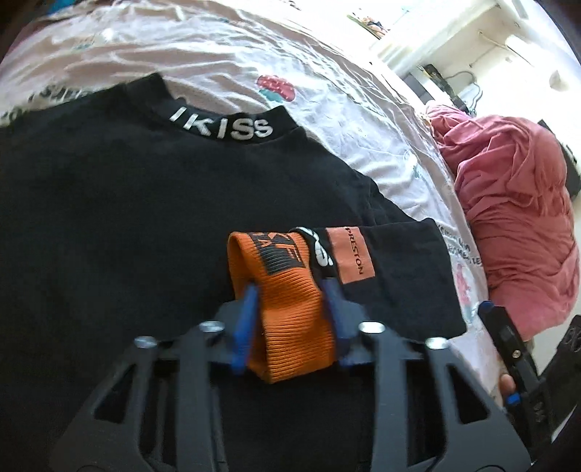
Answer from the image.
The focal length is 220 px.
Query: Which is nearest the camera out of the surface at (293,161) and the surface at (384,74)?
Result: surface at (293,161)
Query: Which one is more distant from the lens: the surface at (410,307) or the surface at (210,287)?
Result: surface at (410,307)
Query: need distance the surface at (425,334) to the surface at (294,230)
Give it in meters. Just the number.
Result: 0.170
Query: Which lies at the greater depth: the surface at (294,230) or the surface at (369,169)?
Result: surface at (369,169)
Query: Find the depth of the surface at (425,334). Give it in meters. Just the number.
Result: 0.176
Query: How far does the surface at (369,169) sit from the surface at (384,74)? Give it in meters. Just the number.
Result: 1.085
